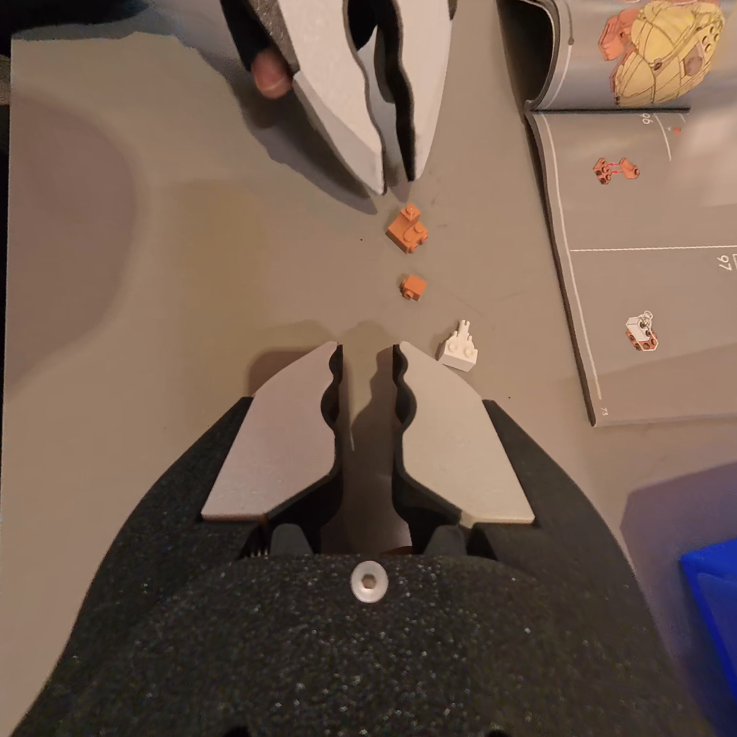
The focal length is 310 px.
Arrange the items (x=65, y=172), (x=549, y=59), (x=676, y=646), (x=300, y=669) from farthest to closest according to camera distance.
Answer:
(x=549, y=59)
(x=65, y=172)
(x=676, y=646)
(x=300, y=669)

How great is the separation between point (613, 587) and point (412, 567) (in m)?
0.035

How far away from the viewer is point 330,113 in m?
0.127

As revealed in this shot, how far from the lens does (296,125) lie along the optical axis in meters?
0.183

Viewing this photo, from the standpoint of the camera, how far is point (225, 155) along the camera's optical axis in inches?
6.95

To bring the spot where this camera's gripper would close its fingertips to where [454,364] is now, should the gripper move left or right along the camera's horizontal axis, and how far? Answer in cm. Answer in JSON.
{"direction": "right", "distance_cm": 4.3}

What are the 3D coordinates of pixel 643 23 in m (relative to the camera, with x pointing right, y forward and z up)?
(0.143, 0.161, 0.179)

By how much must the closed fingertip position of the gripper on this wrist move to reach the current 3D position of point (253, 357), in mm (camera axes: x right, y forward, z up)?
(-57, 9, -4)

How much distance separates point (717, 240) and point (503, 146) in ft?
0.439

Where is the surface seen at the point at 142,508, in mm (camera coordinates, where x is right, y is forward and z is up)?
(-46, 63, -29)

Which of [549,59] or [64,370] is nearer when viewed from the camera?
[64,370]

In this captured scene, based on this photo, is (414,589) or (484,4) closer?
(414,589)

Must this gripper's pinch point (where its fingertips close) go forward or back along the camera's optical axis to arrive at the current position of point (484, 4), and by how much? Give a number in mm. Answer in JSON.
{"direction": "forward", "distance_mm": 68}

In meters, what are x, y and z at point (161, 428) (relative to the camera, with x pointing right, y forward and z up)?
(-0.096, 0.143, -0.028)

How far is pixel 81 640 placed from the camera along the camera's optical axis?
0.046 meters

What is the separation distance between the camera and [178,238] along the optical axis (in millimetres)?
164

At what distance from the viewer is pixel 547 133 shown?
0.593 feet

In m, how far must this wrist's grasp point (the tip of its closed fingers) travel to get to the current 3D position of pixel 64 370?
0.144

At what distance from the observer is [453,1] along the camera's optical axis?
0.121 m

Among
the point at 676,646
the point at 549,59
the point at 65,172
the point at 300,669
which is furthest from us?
the point at 549,59

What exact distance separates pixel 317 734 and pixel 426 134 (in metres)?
0.187

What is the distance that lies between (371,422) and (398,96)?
14.8 centimetres

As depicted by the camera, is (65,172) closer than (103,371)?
No

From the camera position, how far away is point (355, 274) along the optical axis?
0.543 feet

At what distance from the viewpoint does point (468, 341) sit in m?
0.154

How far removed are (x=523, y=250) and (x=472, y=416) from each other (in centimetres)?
13.0

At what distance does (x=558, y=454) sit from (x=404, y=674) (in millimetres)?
141
